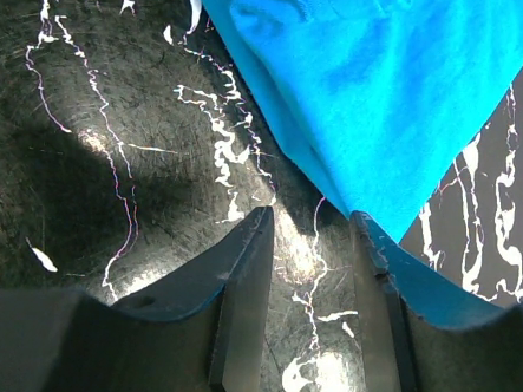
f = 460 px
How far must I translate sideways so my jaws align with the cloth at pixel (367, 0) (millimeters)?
right by 18 millimeters

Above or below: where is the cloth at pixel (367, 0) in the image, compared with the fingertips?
above

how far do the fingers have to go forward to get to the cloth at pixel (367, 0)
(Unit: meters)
roughly 0.059 meters

